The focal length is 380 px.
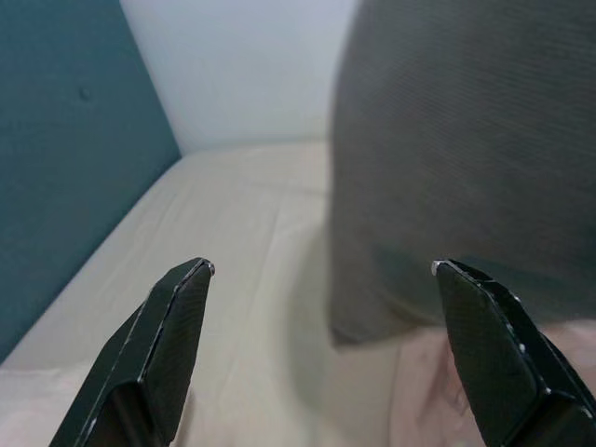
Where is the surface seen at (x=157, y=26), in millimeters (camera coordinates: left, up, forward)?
(306, 427, 810)

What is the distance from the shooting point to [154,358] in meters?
0.070

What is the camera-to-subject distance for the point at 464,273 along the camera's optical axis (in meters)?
0.096

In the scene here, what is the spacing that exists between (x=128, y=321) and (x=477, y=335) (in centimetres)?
7.8

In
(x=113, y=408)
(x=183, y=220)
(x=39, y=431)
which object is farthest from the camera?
(x=183, y=220)

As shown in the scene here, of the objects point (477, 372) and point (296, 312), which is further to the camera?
point (296, 312)

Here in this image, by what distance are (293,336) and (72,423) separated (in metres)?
0.438

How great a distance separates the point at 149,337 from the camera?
7.3cm

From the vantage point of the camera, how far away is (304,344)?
1.542 ft

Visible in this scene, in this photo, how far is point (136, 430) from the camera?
6.9 centimetres

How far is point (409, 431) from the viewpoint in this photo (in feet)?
1.164

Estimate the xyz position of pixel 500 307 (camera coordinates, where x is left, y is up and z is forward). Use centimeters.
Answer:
(-4.3, -1.8, 8.0)

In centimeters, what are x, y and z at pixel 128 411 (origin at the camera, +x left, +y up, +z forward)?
(3.0, -3.3, 6.7)

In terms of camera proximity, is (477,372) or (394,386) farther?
(394,386)

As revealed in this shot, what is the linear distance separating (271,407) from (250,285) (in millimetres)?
203

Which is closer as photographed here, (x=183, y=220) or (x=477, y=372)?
(x=477, y=372)

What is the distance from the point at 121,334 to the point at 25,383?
37.5 centimetres

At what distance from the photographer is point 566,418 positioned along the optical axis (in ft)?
0.210

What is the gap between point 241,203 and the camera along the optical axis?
2.487 ft

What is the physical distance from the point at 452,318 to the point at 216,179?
30.81 inches

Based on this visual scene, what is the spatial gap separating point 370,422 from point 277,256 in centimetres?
30.2

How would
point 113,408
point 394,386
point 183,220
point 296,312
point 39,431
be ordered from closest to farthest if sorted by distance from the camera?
point 113,408, point 39,431, point 394,386, point 296,312, point 183,220

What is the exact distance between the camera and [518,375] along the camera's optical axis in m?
0.072
